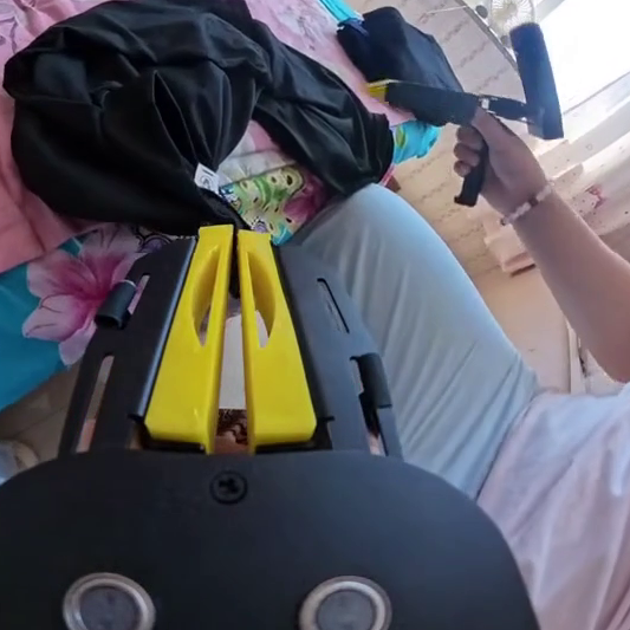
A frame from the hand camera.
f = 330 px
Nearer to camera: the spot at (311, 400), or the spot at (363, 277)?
spot at (311, 400)
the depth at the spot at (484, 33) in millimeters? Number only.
1145
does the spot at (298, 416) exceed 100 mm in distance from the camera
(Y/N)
N.
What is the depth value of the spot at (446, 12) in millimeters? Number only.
1158
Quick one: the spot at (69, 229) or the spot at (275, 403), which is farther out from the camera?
spot at (69, 229)
